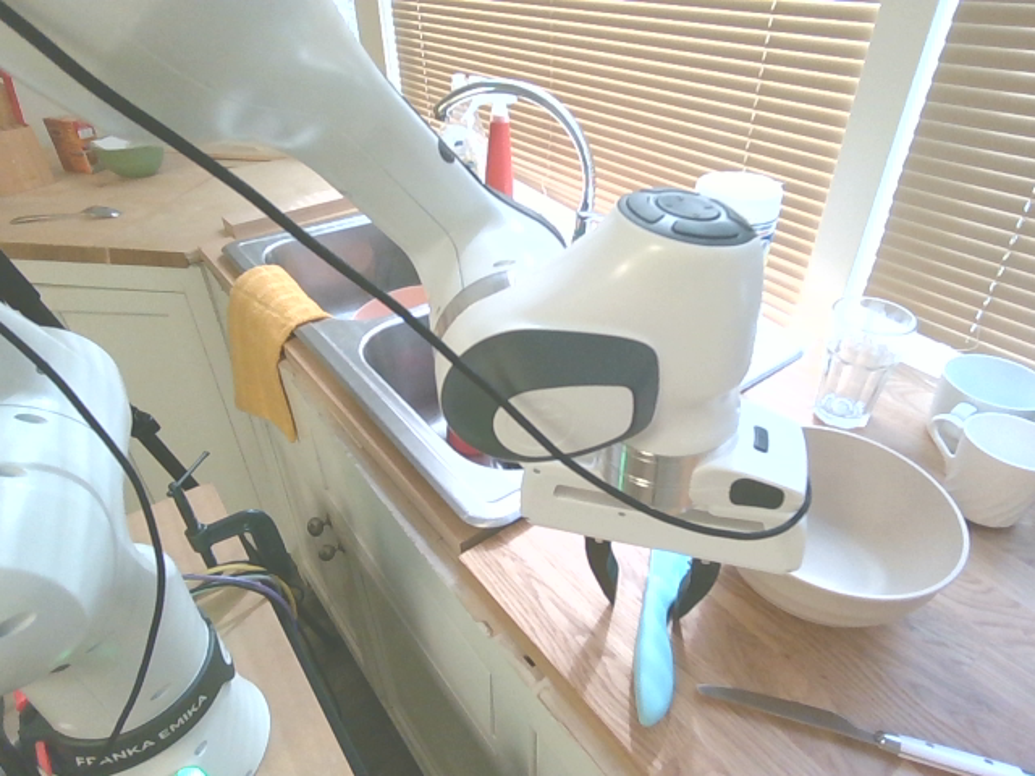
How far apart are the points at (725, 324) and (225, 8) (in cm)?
23.7
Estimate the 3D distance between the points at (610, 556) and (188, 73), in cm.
40.5
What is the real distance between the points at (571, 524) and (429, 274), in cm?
20.8
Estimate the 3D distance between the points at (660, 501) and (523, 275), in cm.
16.4
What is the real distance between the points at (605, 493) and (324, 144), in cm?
27.7
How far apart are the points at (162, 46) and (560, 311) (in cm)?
18.0
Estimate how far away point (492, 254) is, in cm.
35.0
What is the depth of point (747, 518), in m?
0.409
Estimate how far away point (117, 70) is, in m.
0.196
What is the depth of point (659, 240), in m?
0.288
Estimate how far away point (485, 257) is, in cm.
35.0
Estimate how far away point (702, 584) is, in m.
0.472
